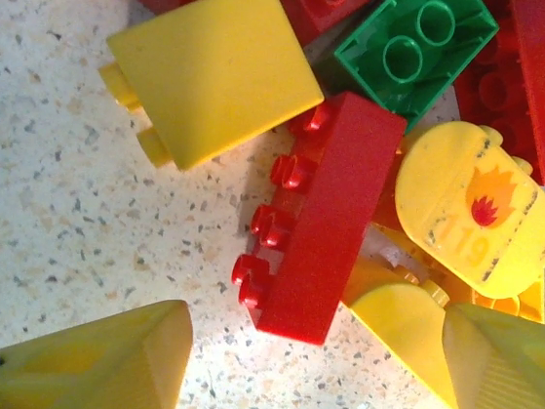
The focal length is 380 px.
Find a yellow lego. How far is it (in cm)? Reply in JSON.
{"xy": [216, 70], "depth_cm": 8.3}
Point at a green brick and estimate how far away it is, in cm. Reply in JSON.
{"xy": [411, 47], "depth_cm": 10.9}
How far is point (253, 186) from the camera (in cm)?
12.0
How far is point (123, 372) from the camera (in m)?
0.063
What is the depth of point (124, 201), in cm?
10.9
